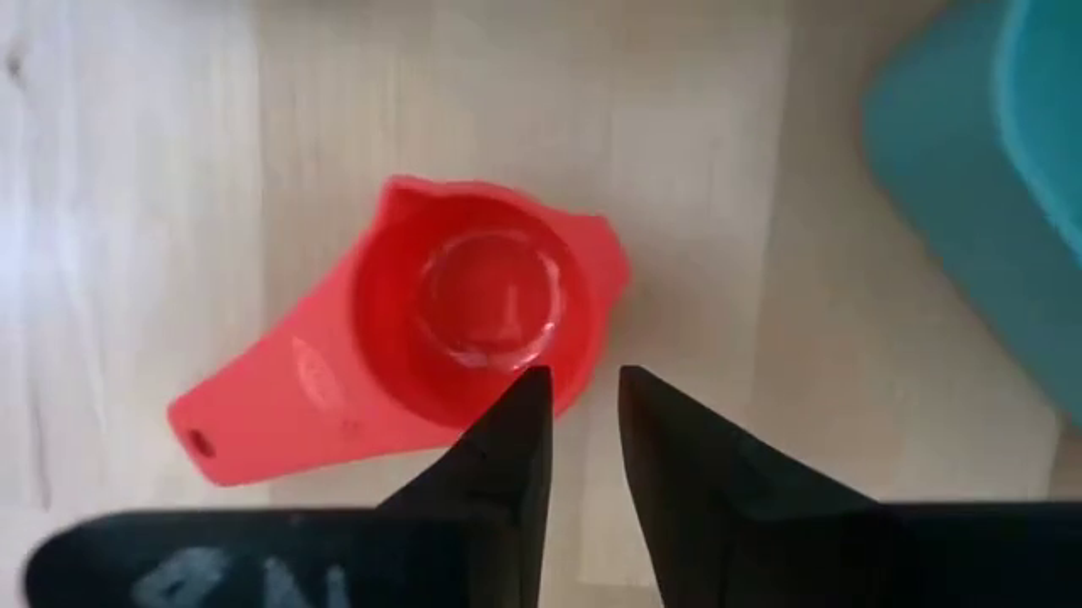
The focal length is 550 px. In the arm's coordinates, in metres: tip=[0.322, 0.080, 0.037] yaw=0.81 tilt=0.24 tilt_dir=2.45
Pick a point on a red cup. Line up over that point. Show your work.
Red cup: pixel (467, 296)
Going straight down, the gripper lands at: (587, 374)
Offset right in the picture: about -0.029 m
Offset up in the picture: about 0.018 m
Picture right, in the arm's axes = (cos(yaw), sin(yaw)) = (cos(0.81), sin(0.81)) = (0.689, 0.724)
Picture up, in the arm's axes = (-sin(yaw), cos(yaw)) = (-0.724, 0.689)
Move = offset right * picture right + offset up * picture up = -0.029 * (0.689, 0.724) + 0.018 * (-0.724, 0.689) = (-0.033, -0.009) m
New position = tip + move = (0.322, 0.080) + (-0.033, -0.009) = (0.289, 0.071) m
Distance to move = sqrt((-0.033)^2 + (-0.009)^2) = 0.034 m
Already lined up (within 0.02 m)? 0.034 >= 0.02, so no
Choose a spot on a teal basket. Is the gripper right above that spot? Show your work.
Teal basket: pixel (974, 95)
Going straight down, the gripper lands at: (587, 374)
Offset right in the picture: about 0.063 m
Offset up in the picture: about 0.056 m
Picture right, in the arm's axes = (cos(yaw), sin(yaw)) = (cos(0.81), sin(0.81)) = (0.689, 0.724)
Picture up, in the arm's axes = (-sin(yaw), cos(yaw)) = (-0.724, 0.689)
Move = offset right * picture right + offset up * picture up = 0.063 * (0.689, 0.724) + 0.056 * (-0.724, 0.689) = (0.003, 0.084) m
New position = tip + move = (0.322, 0.080) + (0.003, 0.084) = (0.325, 0.164) m
Distance to move = sqrt(0.003^2 + 0.084^2) = 0.084 m
Lined up (within 0.02 m)? 0.084 >= 0.02, so no
